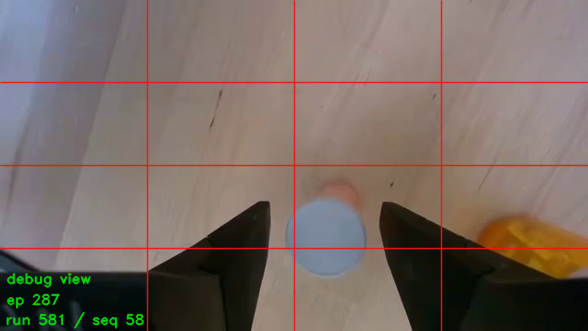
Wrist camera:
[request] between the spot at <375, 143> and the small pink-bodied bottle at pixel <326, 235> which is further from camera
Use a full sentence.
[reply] For the spot at <375, 143> versus the small pink-bodied bottle at pixel <326, 235>, the deeper object is the spot at <375, 143>.
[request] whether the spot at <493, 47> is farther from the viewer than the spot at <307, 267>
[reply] Yes
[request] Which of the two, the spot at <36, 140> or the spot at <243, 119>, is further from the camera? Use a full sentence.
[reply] Between the spot at <36, 140> and the spot at <243, 119>, the greater distance from the camera belongs to the spot at <36, 140>.
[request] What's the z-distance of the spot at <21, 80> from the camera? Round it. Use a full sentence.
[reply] The estimated depth of the spot at <21, 80> from the camera is 19 cm.
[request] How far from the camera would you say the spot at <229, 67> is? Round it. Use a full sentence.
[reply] The camera is separated from the spot at <229, 67> by 16 cm.
